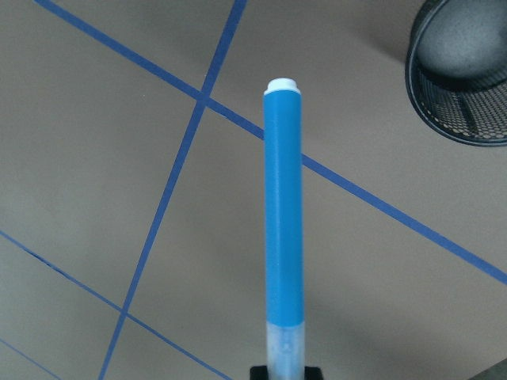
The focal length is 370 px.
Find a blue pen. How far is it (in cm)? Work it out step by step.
Position in the image: (282, 95)
Endpoints: (266, 229), (302, 228)
Size in pixels = √((302 - 266)² + (229 - 228)²) = 36 px
Actual size ≈ 1.3 cm
Depth = focal length · actual size / size in pixels = 370 · 1.3 / 36 = 13.4 cm
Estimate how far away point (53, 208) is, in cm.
52.0
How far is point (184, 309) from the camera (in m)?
0.53
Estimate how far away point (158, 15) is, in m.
0.33
